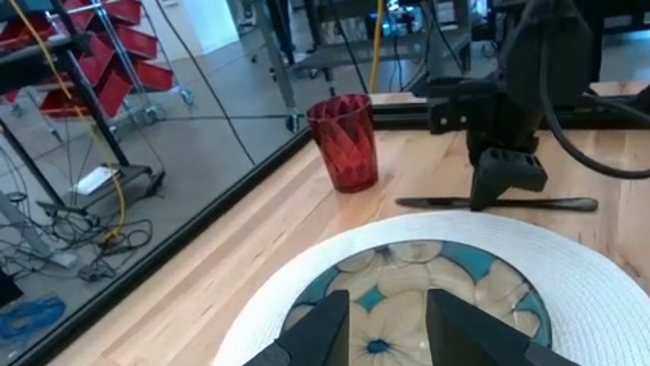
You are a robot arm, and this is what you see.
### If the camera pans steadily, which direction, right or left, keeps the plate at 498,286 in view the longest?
right

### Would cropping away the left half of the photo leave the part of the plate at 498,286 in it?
yes

